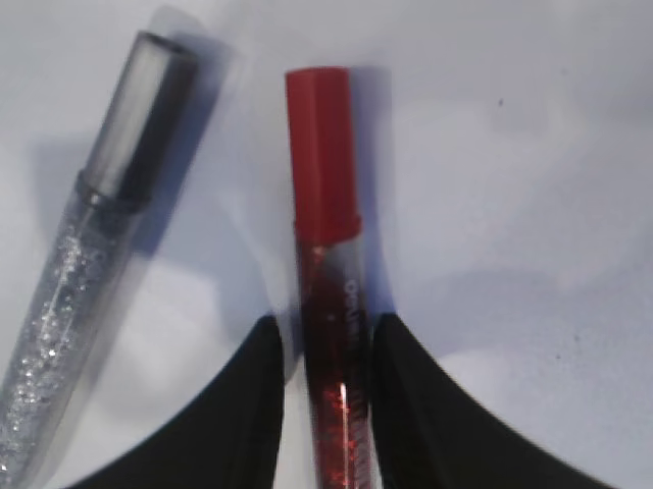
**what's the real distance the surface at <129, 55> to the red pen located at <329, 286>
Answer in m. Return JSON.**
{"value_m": 0.057}

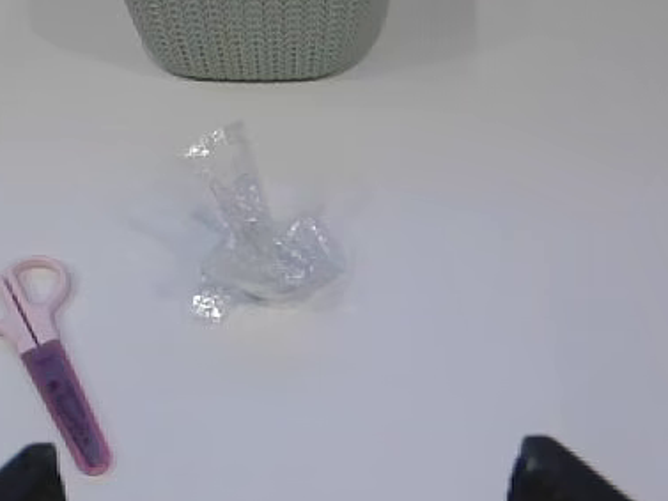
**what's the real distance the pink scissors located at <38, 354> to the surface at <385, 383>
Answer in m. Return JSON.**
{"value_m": 0.155}

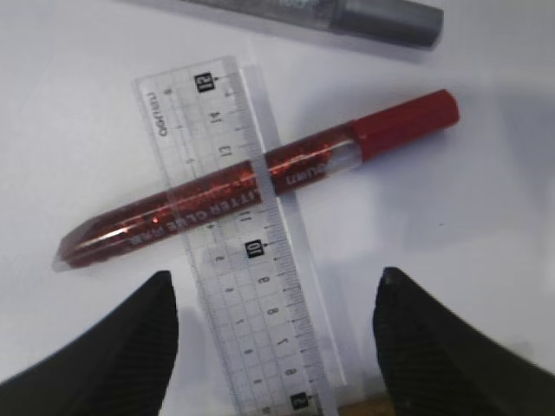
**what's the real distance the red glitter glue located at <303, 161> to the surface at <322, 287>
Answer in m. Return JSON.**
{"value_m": 0.046}

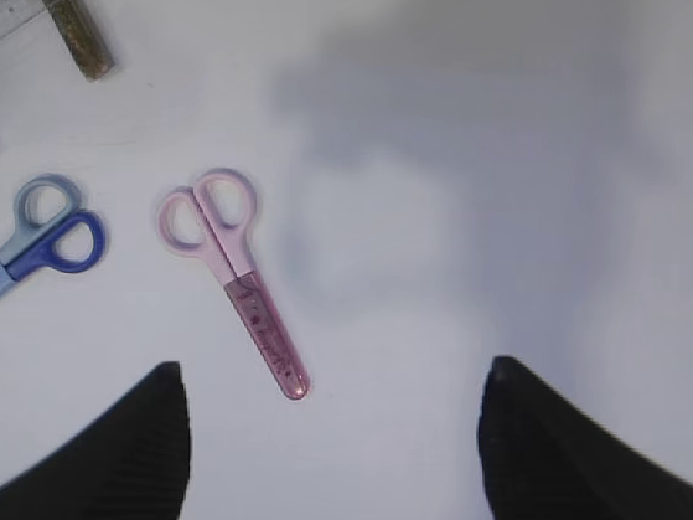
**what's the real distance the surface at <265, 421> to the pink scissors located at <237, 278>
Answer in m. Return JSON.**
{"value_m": 0.077}

